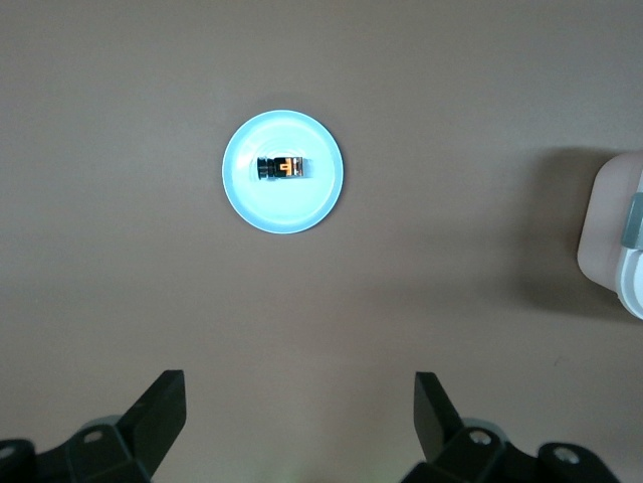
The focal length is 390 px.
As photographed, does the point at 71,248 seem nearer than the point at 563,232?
No

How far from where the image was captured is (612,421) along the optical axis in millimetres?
637

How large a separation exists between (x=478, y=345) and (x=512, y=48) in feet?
1.488

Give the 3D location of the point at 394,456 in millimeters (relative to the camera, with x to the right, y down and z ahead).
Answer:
(121, 364, 671)

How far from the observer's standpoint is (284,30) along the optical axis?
574mm

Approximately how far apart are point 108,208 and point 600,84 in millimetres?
776

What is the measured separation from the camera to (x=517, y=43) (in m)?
0.558

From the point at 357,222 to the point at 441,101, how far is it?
0.220 metres

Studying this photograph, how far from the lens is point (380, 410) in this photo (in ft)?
2.160

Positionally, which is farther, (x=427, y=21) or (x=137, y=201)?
(x=137, y=201)

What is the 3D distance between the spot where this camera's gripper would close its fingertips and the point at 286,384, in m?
0.530

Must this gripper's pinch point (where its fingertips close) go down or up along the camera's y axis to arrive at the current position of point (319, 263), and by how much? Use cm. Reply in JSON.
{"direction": "up", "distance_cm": 3.5}

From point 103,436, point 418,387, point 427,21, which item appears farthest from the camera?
point 427,21

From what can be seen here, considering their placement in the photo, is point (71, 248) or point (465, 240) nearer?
point (465, 240)

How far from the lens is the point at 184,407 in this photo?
153mm

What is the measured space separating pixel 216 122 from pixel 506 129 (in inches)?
17.31

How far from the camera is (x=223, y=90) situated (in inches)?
23.31

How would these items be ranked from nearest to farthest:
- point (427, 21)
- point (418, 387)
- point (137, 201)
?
point (418, 387) → point (427, 21) → point (137, 201)

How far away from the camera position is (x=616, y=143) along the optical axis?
571mm

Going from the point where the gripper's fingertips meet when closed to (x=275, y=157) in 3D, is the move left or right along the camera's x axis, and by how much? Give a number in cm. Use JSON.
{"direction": "left", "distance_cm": 6.1}

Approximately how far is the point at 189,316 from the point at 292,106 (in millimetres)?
381

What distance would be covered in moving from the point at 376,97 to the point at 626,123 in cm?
36.8

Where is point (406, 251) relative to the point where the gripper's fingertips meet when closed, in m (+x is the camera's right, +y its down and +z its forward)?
(0.139, -0.054, 0.450)

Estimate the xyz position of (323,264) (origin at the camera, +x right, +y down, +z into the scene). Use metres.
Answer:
(-0.003, 0.029, 0.625)

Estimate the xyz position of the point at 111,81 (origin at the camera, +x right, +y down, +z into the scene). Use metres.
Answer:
(-0.332, -0.256, 0.599)

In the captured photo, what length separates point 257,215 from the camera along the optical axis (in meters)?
0.610

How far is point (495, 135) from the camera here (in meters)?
0.579
